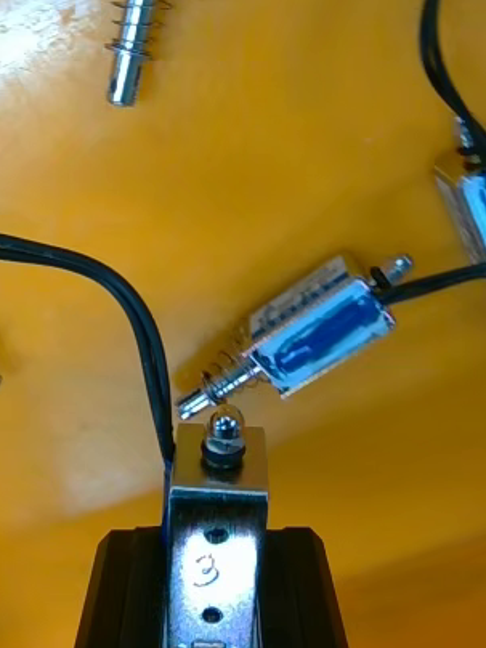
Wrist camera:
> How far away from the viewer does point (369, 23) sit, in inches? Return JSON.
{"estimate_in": 4.6}
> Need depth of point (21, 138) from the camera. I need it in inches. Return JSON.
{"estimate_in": 4.7}
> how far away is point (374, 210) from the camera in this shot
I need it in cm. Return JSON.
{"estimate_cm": 13.4}
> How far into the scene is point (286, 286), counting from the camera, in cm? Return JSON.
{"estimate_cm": 14.1}
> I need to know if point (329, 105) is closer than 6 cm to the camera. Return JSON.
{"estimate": false}
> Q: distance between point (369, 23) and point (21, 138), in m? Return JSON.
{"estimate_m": 0.072}
